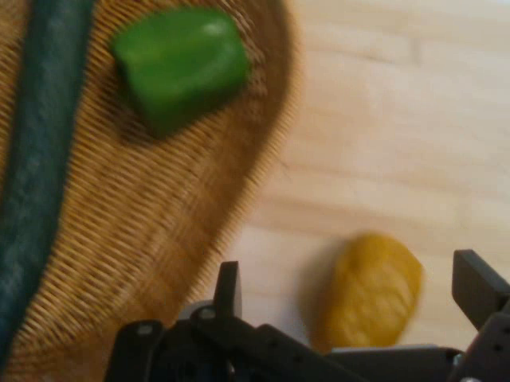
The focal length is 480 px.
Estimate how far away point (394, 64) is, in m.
0.370
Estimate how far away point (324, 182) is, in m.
0.349
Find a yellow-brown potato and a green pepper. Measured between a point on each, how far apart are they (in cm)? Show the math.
Yellow-brown potato: at (374, 289), depth ≈ 28.8 cm
Green pepper: at (179, 64), depth ≈ 28.7 cm
Gap in the image plane ≈ 17.7 cm
Depth gap = 28.8 - 28.7 = 0.1 cm
Total distance = √(gap in the image plane² + depth gap²) = √(17.7² + 0.1²) = 17.7 cm
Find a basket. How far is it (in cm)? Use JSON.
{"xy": [160, 231], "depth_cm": 32.8}
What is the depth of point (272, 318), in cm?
32.9
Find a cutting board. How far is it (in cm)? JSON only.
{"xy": [398, 135], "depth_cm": 36.0}
